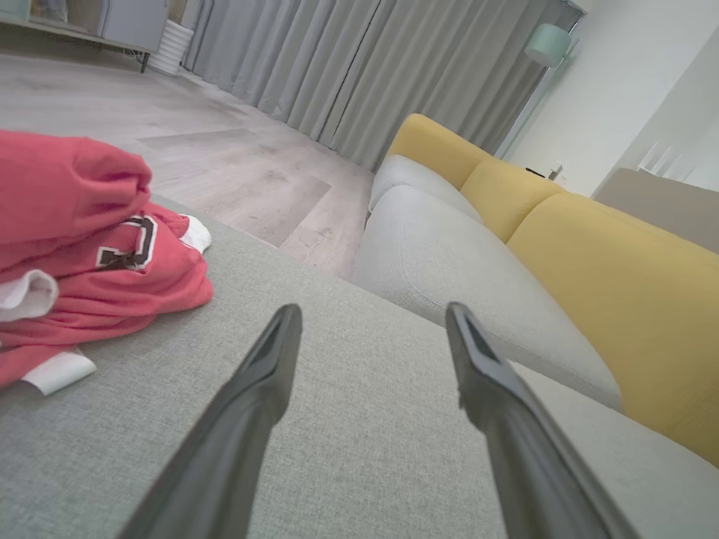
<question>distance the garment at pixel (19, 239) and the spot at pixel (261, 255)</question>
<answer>~24.4cm</answer>
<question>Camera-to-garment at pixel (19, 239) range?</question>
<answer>~17.0cm</answer>
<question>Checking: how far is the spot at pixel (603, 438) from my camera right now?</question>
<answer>~38.9cm</answer>
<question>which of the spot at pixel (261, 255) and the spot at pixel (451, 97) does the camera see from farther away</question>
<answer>the spot at pixel (451, 97)</answer>
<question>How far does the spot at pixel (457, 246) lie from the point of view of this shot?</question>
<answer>~93.6cm</answer>
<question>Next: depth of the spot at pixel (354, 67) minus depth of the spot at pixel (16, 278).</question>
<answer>~314.7cm</answer>
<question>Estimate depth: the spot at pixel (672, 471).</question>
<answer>~40.6cm</answer>
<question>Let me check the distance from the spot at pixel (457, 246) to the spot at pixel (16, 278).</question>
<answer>~86.5cm</answer>
